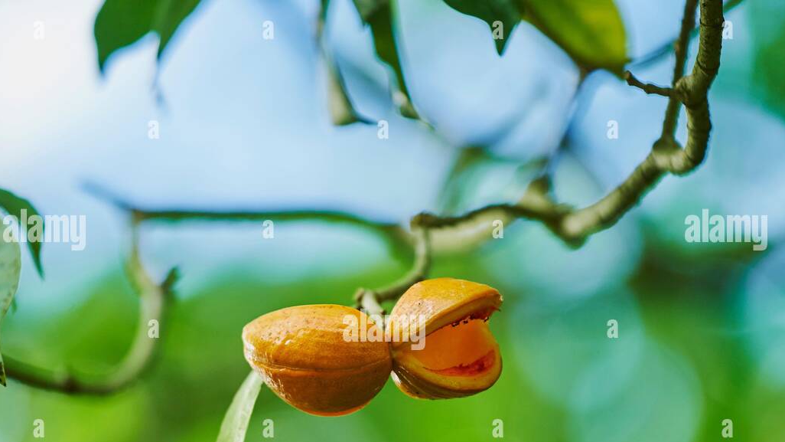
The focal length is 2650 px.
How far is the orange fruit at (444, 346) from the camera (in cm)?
72.4
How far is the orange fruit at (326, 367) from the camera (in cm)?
71.7
